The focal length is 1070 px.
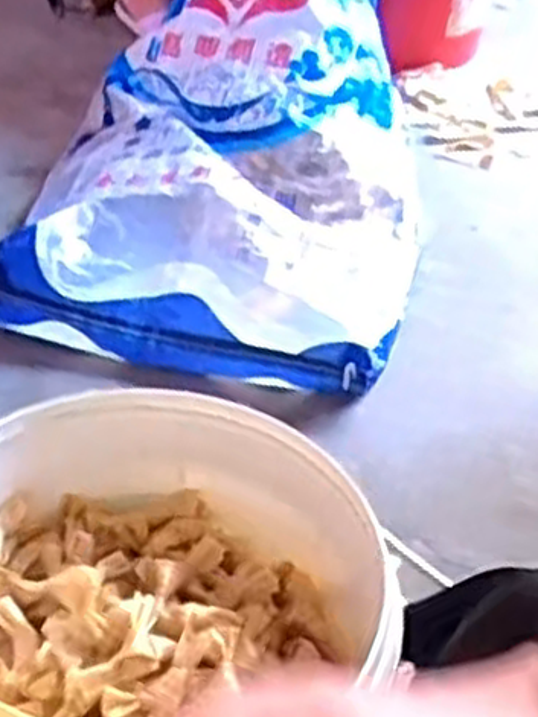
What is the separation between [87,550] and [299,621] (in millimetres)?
146

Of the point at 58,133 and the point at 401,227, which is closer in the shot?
the point at 401,227

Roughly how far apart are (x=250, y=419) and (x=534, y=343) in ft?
2.303

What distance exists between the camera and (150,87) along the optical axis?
1.479 m

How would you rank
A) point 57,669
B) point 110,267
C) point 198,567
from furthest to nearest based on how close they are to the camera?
point 110,267 → point 198,567 → point 57,669

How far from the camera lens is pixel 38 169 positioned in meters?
1.561

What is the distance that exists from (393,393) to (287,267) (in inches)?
7.29

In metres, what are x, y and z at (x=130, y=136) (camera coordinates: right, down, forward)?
(-0.182, -0.289, 1.416)

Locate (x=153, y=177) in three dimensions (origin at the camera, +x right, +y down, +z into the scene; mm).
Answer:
(-138, -214, 1283)

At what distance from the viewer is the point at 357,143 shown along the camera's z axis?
145.3cm

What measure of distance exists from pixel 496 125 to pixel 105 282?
737mm

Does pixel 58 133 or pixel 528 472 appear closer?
pixel 528 472

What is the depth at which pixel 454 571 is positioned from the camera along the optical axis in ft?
3.389

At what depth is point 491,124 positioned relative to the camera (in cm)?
167.8

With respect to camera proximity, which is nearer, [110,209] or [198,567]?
[198,567]

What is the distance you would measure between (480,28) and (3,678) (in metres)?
1.539

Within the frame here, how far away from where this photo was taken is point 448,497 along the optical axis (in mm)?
1086

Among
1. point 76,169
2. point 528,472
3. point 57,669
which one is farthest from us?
point 76,169

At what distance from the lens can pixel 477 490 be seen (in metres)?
1.099

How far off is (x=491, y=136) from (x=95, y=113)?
59.5 cm

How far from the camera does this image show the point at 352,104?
1.469 m

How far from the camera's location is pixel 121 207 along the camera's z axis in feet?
4.102

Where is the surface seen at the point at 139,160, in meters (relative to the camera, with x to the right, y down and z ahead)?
(-0.161, -0.244, 1.341)
